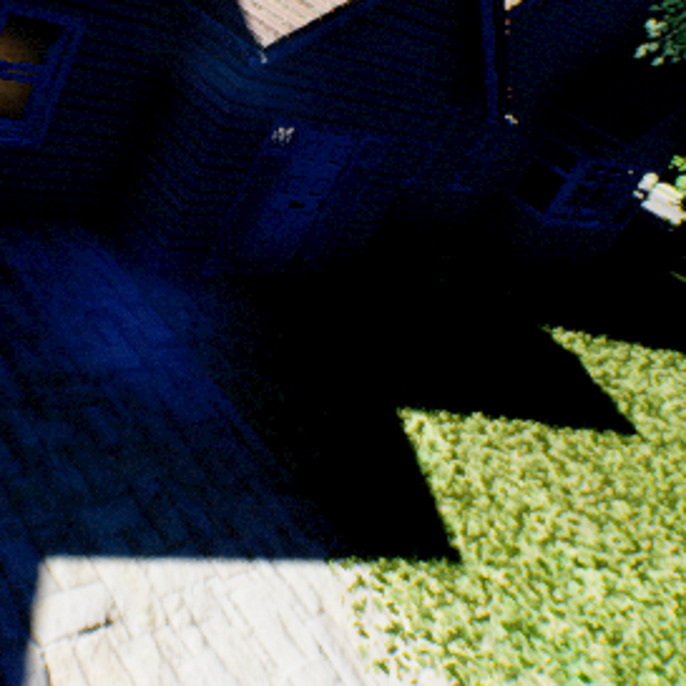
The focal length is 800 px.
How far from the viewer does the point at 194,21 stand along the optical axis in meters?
7.83

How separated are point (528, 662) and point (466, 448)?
2.73m

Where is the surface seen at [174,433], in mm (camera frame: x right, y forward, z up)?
(-1575, 7561, -790)

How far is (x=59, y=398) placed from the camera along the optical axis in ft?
23.2

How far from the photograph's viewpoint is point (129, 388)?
7707 millimetres

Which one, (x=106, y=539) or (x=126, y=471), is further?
(x=126, y=471)

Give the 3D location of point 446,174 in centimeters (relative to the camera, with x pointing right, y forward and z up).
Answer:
(189, 1546, 325)

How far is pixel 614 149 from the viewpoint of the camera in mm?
16985

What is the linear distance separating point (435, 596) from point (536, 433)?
13.0ft

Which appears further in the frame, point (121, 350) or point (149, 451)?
point (121, 350)

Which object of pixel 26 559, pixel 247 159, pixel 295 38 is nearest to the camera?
pixel 26 559

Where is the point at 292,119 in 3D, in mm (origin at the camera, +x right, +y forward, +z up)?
(-607, 9527, 2725)

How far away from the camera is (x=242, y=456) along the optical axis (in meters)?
7.84

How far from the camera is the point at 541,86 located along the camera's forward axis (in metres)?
15.7

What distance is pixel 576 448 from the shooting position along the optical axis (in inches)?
457

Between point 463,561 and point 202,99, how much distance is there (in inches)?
214

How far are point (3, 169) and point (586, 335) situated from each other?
10818 millimetres

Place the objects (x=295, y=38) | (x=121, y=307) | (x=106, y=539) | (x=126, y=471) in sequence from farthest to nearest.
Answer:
(x=121, y=307) → (x=295, y=38) → (x=126, y=471) → (x=106, y=539)

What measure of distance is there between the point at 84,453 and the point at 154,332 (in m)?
2.16

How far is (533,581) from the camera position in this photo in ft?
28.7

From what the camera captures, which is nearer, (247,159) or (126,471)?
(126,471)

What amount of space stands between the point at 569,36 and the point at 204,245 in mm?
9146

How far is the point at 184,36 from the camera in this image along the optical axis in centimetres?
893
